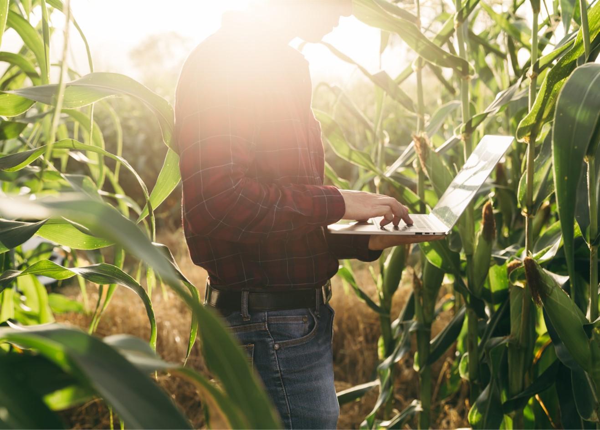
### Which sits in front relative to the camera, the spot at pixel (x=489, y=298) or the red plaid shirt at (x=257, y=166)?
the red plaid shirt at (x=257, y=166)

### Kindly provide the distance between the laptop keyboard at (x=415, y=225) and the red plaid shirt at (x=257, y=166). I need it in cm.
30 cm

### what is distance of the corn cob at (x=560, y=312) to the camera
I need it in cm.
155 cm

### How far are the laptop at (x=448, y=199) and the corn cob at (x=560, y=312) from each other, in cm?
29 cm

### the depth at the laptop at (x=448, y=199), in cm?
167 cm

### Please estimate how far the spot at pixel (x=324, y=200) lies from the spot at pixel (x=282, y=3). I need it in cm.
35 cm

